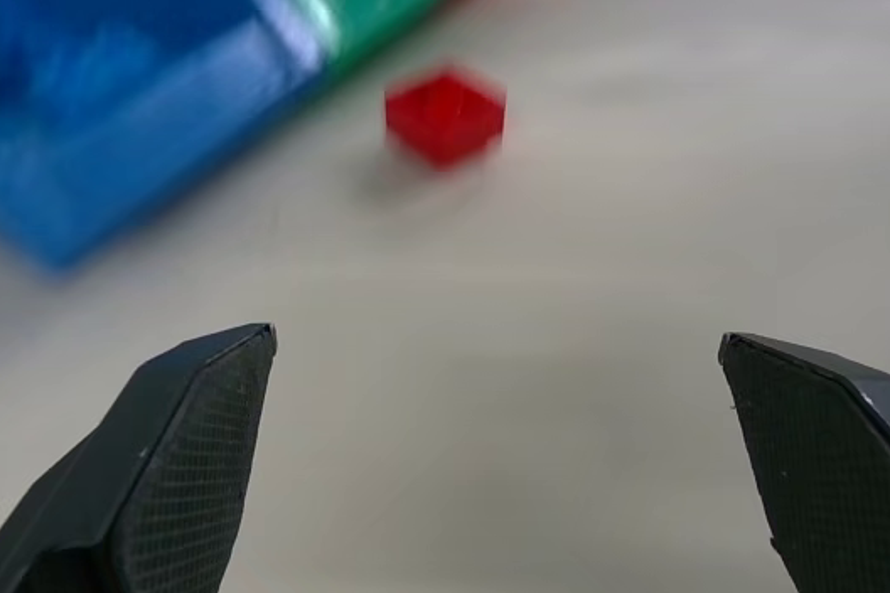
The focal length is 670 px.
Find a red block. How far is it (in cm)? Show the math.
Pixel: (445, 113)
Edges: (398, 142), (497, 89)
Apparent span = sqrt((497 - 398)^2 + (142 - 89)^2) = 112 px
Physical span ≈ 4.1 cm
Depth = focal length * physical span / apparent span = 670 * 4.1 / 112 = 24.5 cm
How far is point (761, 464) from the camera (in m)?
0.090
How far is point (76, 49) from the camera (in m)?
0.275
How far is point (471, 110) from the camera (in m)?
0.239
